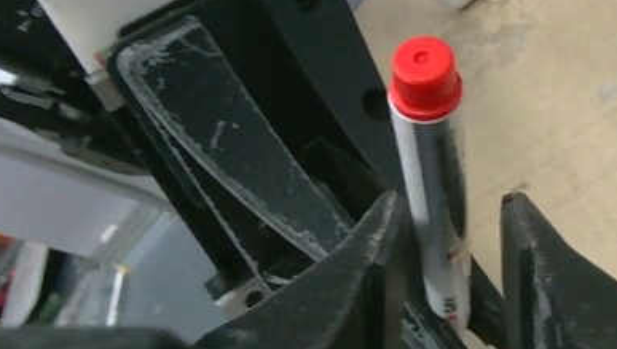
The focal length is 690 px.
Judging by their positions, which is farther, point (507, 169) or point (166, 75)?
point (507, 169)

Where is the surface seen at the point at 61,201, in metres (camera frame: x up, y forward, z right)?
(-0.035, 1.054, -0.331)

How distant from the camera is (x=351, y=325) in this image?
3.19 inches

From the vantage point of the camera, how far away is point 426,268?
0.478 ft

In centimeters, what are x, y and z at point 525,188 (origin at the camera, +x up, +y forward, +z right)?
(-1.0, 45.7, 14.7)

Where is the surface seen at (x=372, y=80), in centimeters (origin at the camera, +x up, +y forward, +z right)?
(2.5, 18.6, 1.7)

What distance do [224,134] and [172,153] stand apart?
1.7 centimetres

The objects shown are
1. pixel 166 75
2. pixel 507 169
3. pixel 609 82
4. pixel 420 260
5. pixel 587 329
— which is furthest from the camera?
pixel 507 169

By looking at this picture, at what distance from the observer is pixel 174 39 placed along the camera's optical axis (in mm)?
176

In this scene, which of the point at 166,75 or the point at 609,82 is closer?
the point at 166,75

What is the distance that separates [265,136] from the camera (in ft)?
0.587

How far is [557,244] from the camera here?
4.12 inches

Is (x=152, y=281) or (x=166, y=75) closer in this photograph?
(x=166, y=75)

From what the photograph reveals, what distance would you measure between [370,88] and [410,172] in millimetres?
74

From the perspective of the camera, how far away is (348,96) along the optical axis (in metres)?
0.185

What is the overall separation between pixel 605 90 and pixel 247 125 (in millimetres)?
326

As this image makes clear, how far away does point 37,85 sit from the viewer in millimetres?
259

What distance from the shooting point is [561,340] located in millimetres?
70

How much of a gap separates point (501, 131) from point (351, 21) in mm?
337

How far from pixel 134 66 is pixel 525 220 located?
0.102 meters

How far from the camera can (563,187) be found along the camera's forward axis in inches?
16.95

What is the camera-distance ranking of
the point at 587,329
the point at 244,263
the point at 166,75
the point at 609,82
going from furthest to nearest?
the point at 609,82 > the point at 244,263 > the point at 166,75 > the point at 587,329

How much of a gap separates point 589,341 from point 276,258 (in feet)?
0.465
